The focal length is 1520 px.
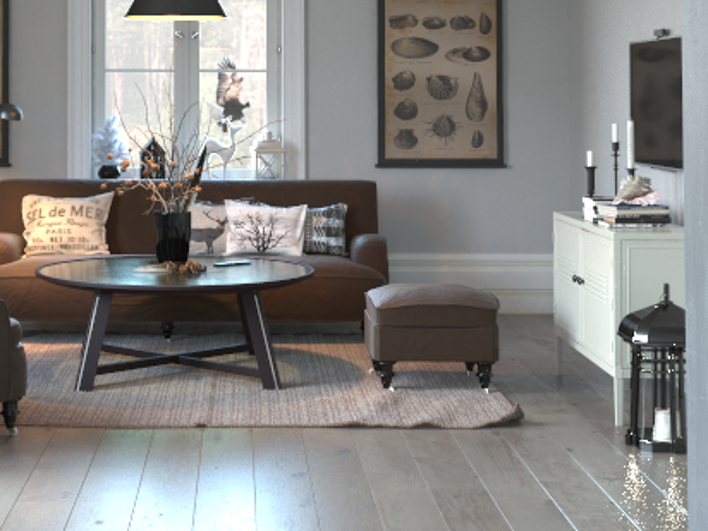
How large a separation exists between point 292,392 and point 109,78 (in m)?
3.16

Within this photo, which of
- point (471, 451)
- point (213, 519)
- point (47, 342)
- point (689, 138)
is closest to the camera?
point (689, 138)

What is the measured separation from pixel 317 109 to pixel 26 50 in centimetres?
179

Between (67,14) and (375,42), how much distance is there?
6.12ft

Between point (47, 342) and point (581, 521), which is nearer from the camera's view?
point (581, 521)

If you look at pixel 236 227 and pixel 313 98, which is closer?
pixel 236 227

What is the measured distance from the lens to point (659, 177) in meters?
7.39

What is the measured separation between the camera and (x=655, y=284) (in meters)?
6.19

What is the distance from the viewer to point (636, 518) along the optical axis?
4.90m

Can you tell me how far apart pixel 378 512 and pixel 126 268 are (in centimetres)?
262

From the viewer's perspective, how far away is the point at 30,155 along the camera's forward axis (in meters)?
9.08

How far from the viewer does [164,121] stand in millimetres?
9168

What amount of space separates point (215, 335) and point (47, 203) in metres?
1.21

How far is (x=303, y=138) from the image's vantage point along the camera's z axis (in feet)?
30.0

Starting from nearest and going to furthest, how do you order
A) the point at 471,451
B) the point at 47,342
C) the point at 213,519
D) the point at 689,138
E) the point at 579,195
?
1. the point at 689,138
2. the point at 213,519
3. the point at 471,451
4. the point at 47,342
5. the point at 579,195

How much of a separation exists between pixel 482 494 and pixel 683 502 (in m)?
0.63

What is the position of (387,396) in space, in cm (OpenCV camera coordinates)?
(14, 55, 657)

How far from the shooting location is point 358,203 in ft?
28.3

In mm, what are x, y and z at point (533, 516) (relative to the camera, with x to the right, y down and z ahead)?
(549, 774, 4893)

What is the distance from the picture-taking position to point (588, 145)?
882 centimetres

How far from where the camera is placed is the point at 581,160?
9.00 m

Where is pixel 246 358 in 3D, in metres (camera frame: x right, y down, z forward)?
(-0.53, 0.46, 7.58)

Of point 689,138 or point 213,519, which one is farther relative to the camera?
point 213,519
